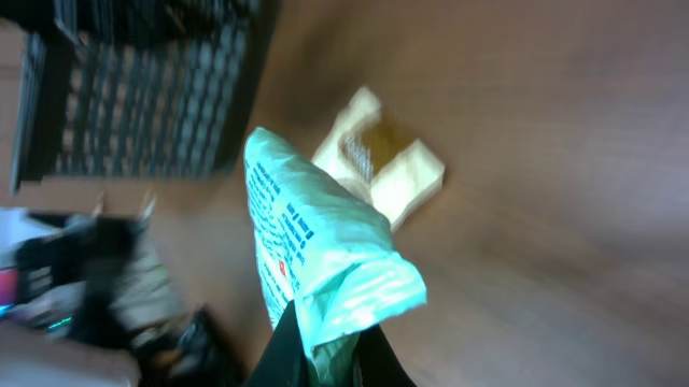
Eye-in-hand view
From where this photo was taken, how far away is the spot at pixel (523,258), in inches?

About 10.3 in

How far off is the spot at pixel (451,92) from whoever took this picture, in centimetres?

About 31.9 cm

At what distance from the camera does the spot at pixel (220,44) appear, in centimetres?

About 49.6 cm

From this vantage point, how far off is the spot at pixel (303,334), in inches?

About 2.8 in

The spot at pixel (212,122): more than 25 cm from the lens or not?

Yes

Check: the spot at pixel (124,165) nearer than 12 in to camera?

No

